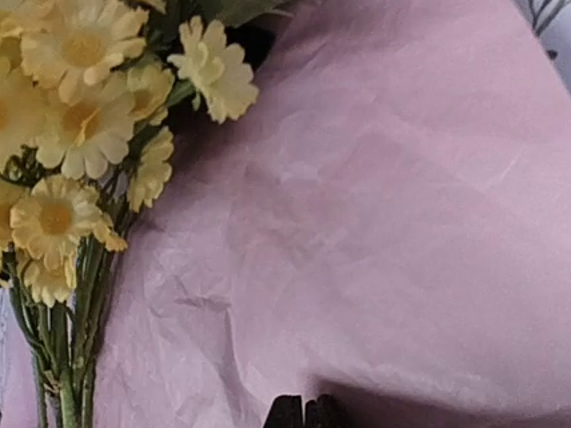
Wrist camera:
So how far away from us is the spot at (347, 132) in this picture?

The camera is 10.5 centimetres from the spot at (347, 132).

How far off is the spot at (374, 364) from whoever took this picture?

I'd estimate 9.0 centimetres.

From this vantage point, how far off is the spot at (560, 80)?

Looks like 6.8 centimetres.

